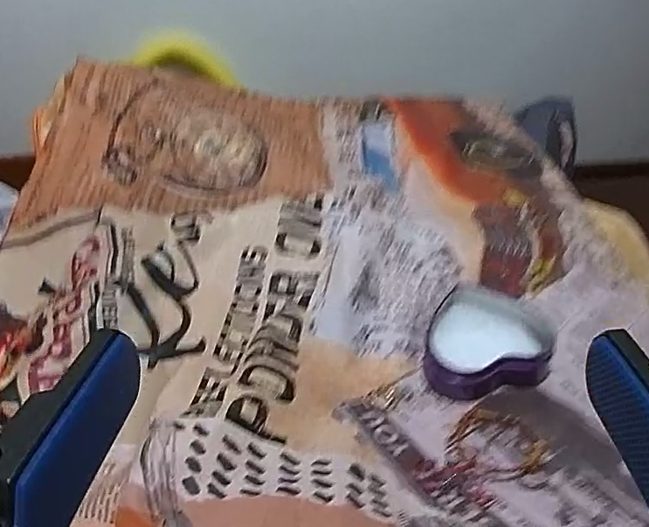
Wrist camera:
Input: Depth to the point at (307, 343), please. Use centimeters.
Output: around 39.6 centimeters
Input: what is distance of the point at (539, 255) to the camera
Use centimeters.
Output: around 54.3 centimeters
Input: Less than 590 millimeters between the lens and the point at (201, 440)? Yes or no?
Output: yes
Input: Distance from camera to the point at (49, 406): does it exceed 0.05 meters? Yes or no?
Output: yes
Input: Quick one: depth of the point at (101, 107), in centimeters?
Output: around 66.7 centimeters
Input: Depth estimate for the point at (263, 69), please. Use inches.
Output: around 57.3 inches
